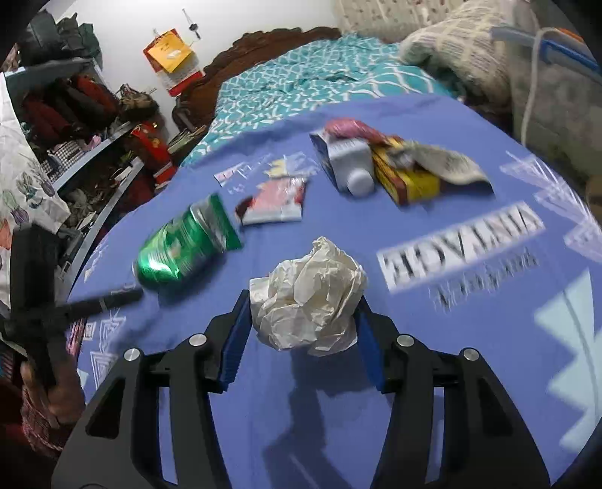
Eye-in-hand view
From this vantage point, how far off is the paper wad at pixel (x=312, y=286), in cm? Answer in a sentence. The camera is separated from the paper wad at pixel (x=312, y=286) by 9.2 centimetres.
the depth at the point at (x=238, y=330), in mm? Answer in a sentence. The point at (x=238, y=330) is at a depth of 89 millimetres.
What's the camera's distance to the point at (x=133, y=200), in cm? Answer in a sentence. The distance between the lens and the point at (x=133, y=200) is 152.9 centimetres.
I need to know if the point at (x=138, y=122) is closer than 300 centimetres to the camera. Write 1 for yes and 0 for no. 1
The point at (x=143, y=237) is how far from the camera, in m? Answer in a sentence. The z-distance from the camera to the point at (x=143, y=237) is 0.405 metres.
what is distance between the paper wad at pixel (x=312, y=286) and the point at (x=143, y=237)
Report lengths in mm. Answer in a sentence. Between the paper wad at pixel (x=312, y=286) and the point at (x=143, y=237), the distance is 458 millimetres.
